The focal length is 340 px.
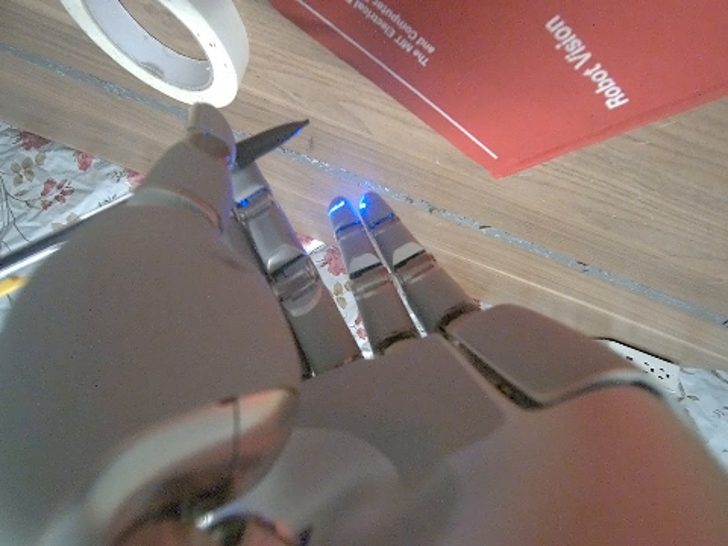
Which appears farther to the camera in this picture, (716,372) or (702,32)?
(716,372)

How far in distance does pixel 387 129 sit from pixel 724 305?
38.3 cm

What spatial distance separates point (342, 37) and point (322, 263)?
18.07 inches

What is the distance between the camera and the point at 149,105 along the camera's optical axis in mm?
337

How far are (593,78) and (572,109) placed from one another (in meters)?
0.016

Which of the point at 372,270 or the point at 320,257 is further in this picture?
the point at 320,257

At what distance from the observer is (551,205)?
301 millimetres

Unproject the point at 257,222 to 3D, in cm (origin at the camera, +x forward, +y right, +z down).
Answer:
(13.7, -4.4, -1.9)

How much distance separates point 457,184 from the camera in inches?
12.24

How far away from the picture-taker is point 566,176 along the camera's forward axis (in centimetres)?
26.1

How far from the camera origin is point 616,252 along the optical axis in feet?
1.122

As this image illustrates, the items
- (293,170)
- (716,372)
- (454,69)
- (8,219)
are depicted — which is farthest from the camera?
(716,372)

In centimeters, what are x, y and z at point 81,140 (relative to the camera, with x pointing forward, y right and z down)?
(48.9, -43.6, -18.8)

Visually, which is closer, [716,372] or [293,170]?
[293,170]

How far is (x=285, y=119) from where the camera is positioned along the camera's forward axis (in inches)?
11.57

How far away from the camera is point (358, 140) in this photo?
0.292m

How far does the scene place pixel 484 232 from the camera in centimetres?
38.3

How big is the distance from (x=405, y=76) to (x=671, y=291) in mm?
384

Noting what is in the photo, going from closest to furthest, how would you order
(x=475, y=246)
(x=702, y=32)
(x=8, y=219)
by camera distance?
1. (x=702, y=32)
2. (x=475, y=246)
3. (x=8, y=219)

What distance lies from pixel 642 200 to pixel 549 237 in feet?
0.297

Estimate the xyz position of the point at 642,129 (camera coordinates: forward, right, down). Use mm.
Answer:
(207, 154, -74)

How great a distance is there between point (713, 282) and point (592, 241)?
0.113m

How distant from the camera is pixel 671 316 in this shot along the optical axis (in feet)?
1.445
